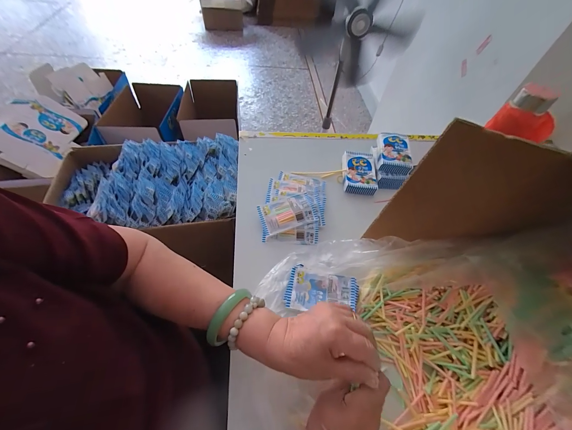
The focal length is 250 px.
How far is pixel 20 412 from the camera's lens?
16.8 centimetres

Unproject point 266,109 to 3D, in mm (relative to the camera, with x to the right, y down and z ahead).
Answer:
(-150, -804, 1947)

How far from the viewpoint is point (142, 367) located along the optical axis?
26.0 centimetres

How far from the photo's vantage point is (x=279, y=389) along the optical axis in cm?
33.2

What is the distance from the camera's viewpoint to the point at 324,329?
0.265 meters

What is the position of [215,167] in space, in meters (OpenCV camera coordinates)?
(-0.192, -0.128, 0.687)

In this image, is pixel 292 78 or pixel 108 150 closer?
pixel 108 150

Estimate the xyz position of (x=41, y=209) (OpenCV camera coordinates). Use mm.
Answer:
(-229, -5, 238)

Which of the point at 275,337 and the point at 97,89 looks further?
the point at 97,89

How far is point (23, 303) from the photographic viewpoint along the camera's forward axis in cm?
19.0

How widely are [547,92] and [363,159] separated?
339 millimetres

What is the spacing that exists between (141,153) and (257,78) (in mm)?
1802

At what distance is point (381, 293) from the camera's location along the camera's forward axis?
40.3 centimetres

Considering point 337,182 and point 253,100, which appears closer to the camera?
point 337,182

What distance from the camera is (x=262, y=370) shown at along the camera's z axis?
1.114ft

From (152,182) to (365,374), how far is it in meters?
0.601

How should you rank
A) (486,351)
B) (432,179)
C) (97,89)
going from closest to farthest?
(432,179) < (486,351) < (97,89)

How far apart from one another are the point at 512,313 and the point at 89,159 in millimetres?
964

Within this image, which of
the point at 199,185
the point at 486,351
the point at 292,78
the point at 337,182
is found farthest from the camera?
the point at 292,78

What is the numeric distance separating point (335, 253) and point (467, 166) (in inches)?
9.39

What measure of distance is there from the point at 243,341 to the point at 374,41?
1460 millimetres

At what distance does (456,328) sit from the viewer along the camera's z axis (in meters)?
0.362

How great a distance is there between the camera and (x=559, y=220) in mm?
330
